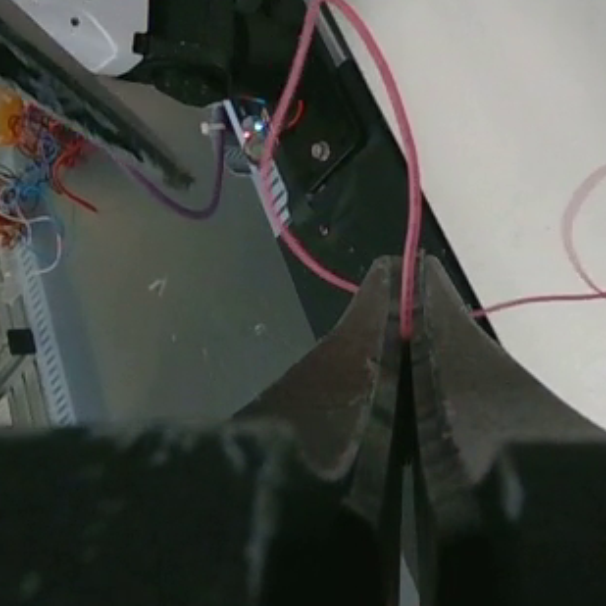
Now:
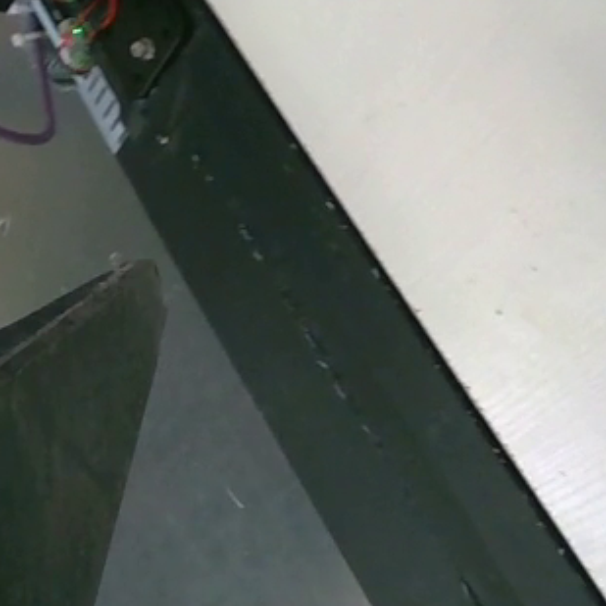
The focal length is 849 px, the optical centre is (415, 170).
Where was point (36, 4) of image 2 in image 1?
[225, 102]
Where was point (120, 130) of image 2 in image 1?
[285, 217]
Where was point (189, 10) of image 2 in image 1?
[366, 123]
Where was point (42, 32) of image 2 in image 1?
[227, 124]
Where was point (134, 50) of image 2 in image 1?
[313, 150]
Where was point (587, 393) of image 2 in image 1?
out of view
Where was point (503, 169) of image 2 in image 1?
out of view
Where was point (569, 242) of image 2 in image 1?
out of view
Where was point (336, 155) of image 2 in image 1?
[482, 264]
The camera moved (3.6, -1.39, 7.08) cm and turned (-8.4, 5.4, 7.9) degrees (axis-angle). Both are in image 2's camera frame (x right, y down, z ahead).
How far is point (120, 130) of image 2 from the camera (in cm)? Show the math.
Same point in image 1: (285, 217)
Lens distortion: small
Without the rotation = (285, 217) rotated by (8.4, -5.4, -7.9) degrees = (201, 116)
Disparity in x = 201 - 120 = 81 px
Pixels from centre = 201 - 415 = -214 px
Depth = (focal length * move right - pixels from centre * move ahead) / disparity = (849 * 3.6 - (-214) * 7.08) / 81 = (3056.4 - (-1515.12)) / 81 = 4571.52 / 81 = 56.4 cm
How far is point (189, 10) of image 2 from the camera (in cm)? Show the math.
Same point in image 1: (366, 123)
Lens distortion: small
Without the rotation = (366, 123) rotated by (8.4, -5.4, -7.9) degrees = (269, 8)
Disparity in x = 269 - 189 = 80 px
Pixels from centre = 269 - 415 = -146 px
Depth = (focal length * move right - pixels from centre * move ahead) / disparity = (849 * 3.6 - (-146) * 7.08) / 80 = (3056.4 - (-1033.68)) / 80 = 4090.08 / 80 = 51.1 cm
